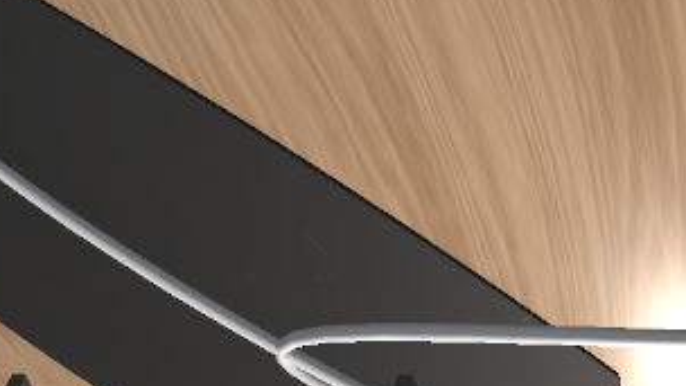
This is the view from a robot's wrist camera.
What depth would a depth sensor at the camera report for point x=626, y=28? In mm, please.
118
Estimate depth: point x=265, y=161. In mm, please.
162
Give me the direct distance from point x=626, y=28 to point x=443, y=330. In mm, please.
107
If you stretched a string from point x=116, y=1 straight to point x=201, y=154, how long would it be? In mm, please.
53
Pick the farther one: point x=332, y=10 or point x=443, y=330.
point x=443, y=330
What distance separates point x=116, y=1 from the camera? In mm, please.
144
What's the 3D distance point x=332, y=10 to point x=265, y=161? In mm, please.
50
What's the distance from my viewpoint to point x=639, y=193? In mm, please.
141
